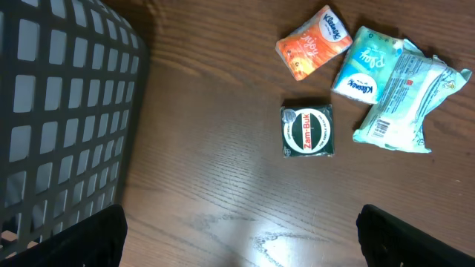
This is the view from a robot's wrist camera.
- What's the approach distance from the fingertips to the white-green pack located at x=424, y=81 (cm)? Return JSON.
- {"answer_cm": 18.1}
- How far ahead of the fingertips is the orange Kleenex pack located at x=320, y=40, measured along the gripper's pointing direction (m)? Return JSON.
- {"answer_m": 0.216}
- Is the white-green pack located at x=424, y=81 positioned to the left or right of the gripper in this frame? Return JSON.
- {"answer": "right"}
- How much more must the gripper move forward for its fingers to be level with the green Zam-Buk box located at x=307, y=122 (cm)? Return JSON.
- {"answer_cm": 19.9}
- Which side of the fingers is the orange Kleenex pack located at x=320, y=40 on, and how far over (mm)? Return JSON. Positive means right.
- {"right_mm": 91}
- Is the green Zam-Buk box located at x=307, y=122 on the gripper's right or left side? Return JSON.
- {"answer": "right"}
